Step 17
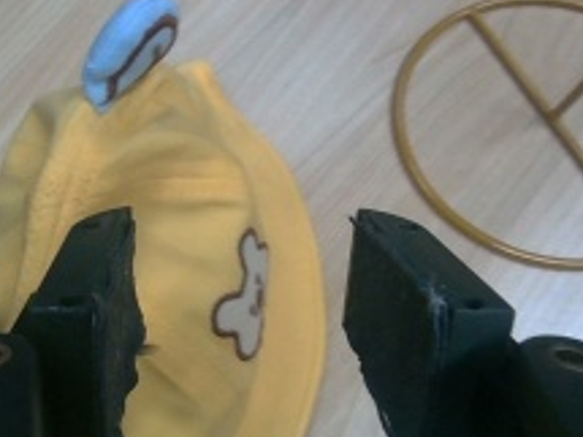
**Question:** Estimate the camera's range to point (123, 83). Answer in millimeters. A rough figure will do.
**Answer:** around 177 mm

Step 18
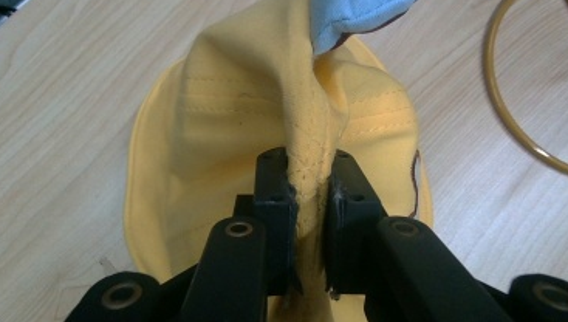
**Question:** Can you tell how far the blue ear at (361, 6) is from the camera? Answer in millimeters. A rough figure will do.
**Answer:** around 87 mm

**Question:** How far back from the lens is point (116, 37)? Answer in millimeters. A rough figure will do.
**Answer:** around 249 mm

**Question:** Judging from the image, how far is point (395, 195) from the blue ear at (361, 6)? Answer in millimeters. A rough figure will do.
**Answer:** around 80 mm

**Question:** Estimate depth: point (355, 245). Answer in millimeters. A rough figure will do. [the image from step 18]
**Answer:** around 81 mm

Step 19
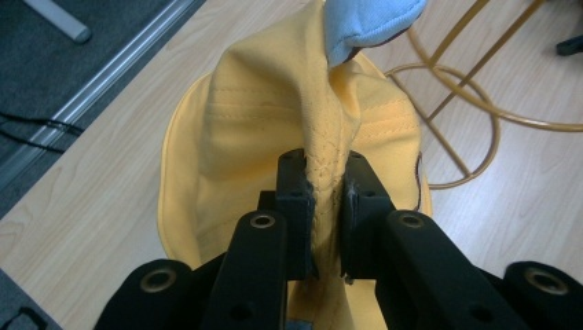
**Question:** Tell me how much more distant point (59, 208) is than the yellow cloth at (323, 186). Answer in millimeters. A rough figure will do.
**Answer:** around 257 mm

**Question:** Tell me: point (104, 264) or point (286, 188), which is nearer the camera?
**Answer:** point (286, 188)

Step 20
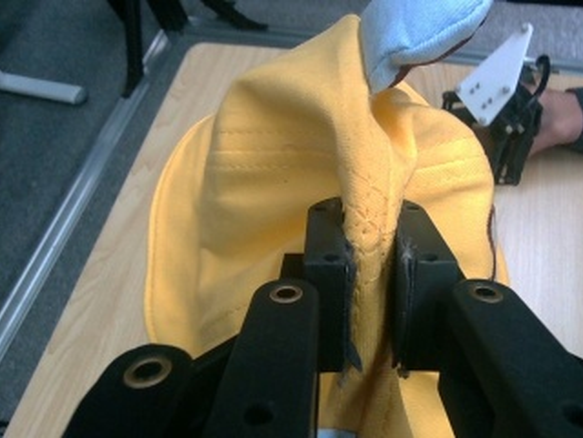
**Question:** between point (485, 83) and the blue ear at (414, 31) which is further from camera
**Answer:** point (485, 83)

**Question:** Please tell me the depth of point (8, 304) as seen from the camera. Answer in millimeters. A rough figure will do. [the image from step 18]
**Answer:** around 218 mm

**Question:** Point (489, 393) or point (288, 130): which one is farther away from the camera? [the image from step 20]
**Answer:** point (288, 130)

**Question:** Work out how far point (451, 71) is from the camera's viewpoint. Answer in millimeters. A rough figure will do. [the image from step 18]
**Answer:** around 238 mm

